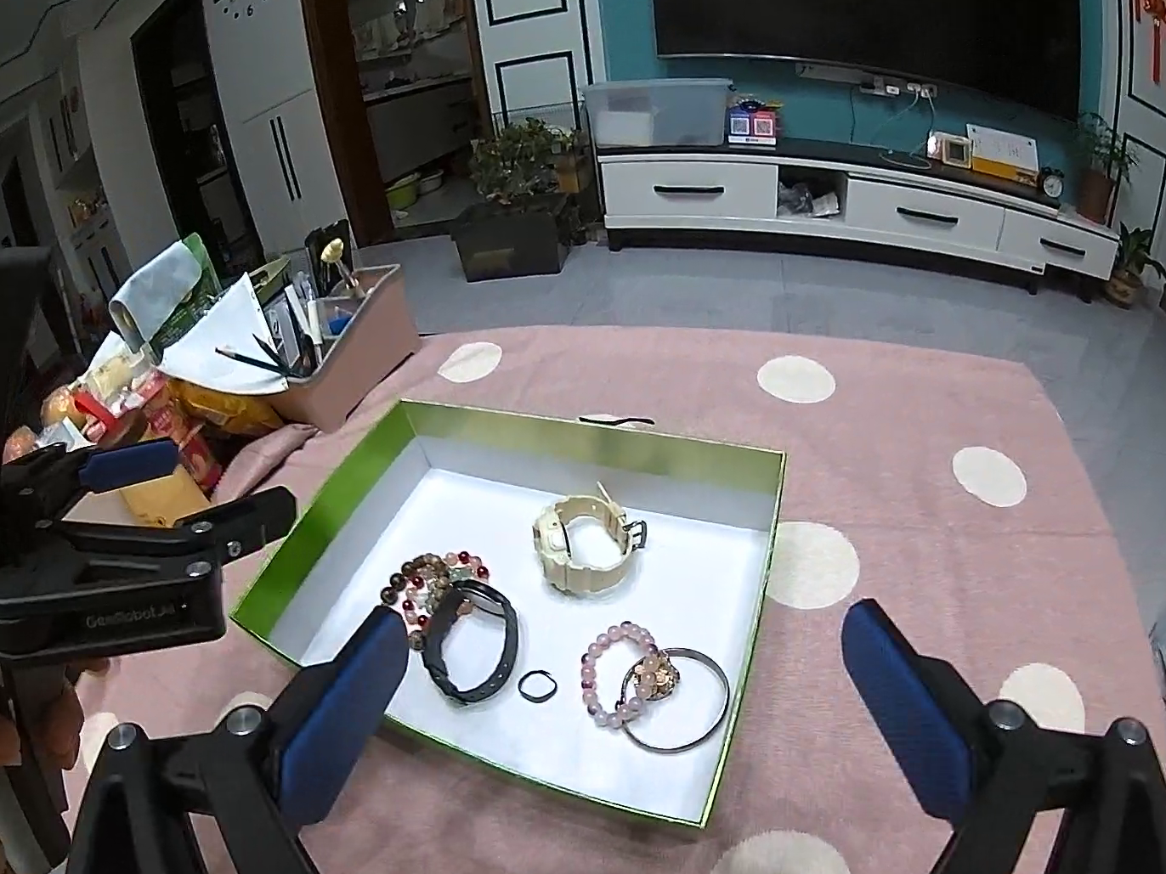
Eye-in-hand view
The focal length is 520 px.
Q1. Do you think the cream watch is too wide for the gripper fingers if they open to 10 cm? Write 1 for yes and 0 for no.
A1. 0

Q2. i want the green-rimmed box at (439, 479) where the cream watch at (562, 572) is. how far left/right, up/down and forward/back in camera terms?
A2. 11.2 cm to the right, 4.9 cm down and 10.0 cm back.

